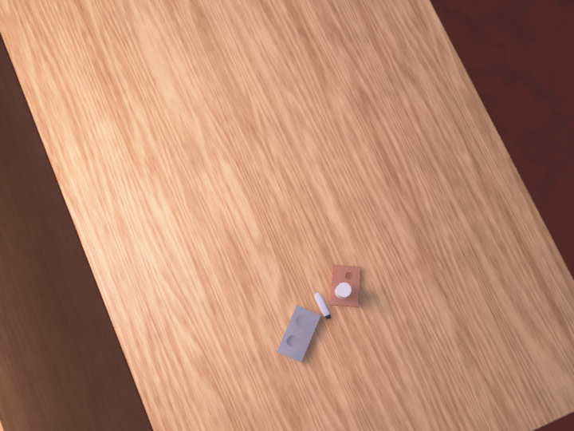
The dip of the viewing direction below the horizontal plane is 79 degrees.
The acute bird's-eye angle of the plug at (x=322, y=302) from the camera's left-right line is 63 degrees.
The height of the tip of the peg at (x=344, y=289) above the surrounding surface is 0.04 metres.
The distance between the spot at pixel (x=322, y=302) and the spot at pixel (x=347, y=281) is 0.06 metres.
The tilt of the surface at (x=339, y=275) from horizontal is 0 degrees.
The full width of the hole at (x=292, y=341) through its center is 0.02 metres.
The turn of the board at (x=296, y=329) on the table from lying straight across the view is 67 degrees.
